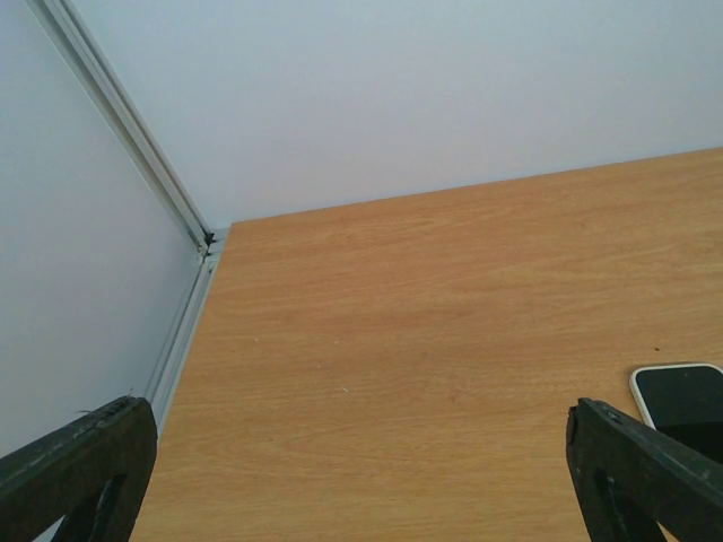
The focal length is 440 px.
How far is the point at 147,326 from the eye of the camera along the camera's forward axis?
57.5 cm

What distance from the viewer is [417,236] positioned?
591mm

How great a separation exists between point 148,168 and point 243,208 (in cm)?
14.5

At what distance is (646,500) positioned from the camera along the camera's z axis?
0.226ft

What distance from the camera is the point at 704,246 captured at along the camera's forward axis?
0.48 metres

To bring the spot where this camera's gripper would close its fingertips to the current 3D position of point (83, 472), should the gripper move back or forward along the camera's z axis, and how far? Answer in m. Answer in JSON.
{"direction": "back", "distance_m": 0.024}

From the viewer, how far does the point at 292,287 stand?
0.58 metres

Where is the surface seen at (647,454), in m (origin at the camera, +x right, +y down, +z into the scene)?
(0.046, 0.030, 0.069)

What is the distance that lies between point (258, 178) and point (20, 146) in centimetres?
28.9

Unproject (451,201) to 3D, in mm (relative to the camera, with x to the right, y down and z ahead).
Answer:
(132, -94, 626)

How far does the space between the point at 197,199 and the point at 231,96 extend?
0.616 ft

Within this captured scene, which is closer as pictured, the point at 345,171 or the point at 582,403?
the point at 582,403

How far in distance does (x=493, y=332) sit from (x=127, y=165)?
1.652 ft

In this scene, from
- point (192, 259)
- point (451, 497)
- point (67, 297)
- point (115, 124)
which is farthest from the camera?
point (192, 259)

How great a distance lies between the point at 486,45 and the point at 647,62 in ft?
0.63

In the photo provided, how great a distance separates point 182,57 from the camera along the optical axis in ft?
1.71

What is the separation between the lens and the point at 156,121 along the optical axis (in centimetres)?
58.6

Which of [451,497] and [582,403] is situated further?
[451,497]

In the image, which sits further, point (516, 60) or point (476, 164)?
point (476, 164)

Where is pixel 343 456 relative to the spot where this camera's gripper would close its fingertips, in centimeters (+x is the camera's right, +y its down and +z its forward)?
(-1.4, 14.2, 31.4)

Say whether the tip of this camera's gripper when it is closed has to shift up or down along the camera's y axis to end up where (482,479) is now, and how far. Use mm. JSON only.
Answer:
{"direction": "down", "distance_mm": 145}

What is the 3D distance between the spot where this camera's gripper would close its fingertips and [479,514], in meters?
0.32

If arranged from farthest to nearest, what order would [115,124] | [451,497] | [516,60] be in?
[115,124] → [516,60] → [451,497]

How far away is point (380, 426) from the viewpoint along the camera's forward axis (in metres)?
0.42

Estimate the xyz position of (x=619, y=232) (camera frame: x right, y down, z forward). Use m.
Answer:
(0.311, -0.042, 0.521)

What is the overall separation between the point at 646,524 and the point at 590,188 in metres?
0.59

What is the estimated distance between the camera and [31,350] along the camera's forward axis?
0.41 meters
